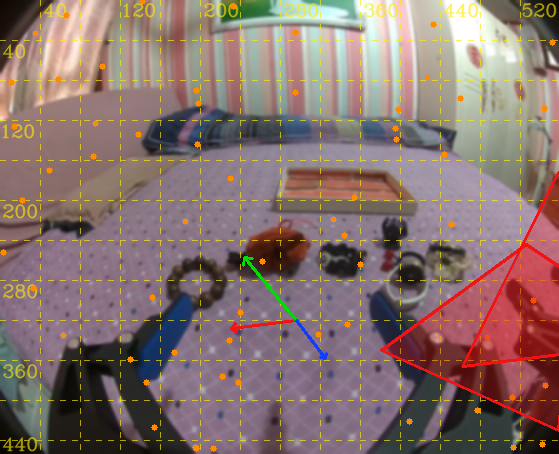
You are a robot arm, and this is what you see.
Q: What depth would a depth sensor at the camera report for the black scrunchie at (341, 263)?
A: 296 millimetres from the camera.
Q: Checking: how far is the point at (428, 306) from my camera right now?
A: The point at (428, 306) sits about 232 millimetres away.
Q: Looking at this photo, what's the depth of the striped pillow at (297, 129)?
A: It's 1201 millimetres away.
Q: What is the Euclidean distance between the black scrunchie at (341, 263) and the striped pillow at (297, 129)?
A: Close to 1113 millimetres.
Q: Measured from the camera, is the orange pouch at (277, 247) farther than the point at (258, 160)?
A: No
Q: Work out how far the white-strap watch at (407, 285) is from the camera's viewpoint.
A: Somewhere near 270 millimetres.
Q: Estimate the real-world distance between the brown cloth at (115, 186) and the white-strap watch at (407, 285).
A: My estimate is 950 millimetres.
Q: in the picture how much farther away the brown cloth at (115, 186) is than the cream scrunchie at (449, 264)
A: Close to 381 millimetres.
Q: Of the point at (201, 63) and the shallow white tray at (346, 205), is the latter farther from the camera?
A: No
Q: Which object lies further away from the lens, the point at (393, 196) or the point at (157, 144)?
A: The point at (157, 144), I'd say.
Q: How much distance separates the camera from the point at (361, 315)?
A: The camera is 240 millimetres from the point at (361, 315).
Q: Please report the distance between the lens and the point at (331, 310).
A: The point at (331, 310) sits about 250 millimetres away.
